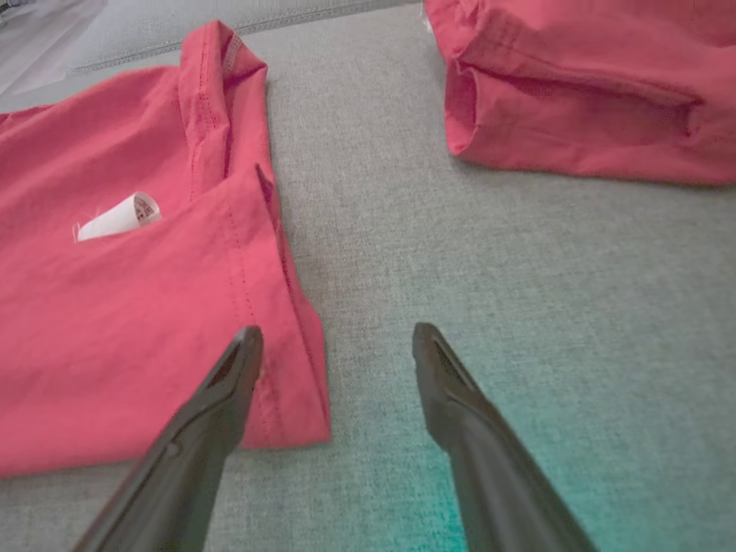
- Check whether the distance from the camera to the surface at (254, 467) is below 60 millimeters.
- No.
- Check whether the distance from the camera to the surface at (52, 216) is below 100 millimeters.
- No.
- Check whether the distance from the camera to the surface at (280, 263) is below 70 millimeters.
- No.
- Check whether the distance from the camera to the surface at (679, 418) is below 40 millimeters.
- No.
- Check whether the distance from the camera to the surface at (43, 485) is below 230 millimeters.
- Yes.
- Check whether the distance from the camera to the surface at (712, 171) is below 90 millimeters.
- No.
